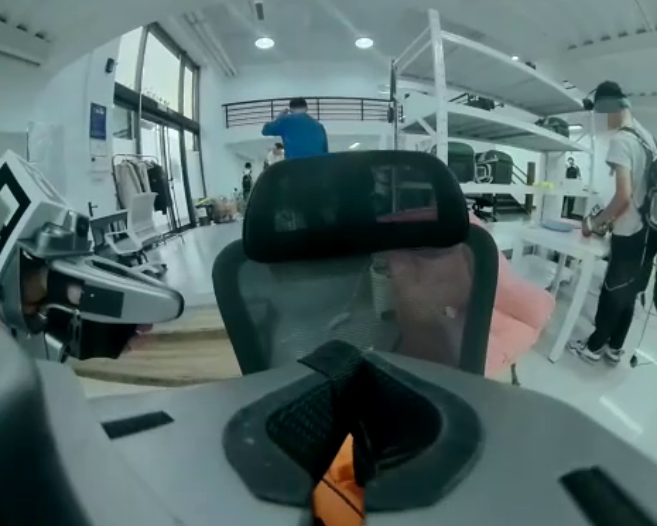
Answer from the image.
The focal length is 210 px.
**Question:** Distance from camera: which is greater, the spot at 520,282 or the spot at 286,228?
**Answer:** The spot at 520,282

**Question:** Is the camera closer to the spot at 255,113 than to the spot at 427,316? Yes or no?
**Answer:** No

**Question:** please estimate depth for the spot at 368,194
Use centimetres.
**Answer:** 32.2 centimetres

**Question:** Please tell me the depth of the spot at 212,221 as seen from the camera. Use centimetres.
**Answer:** 540.8 centimetres

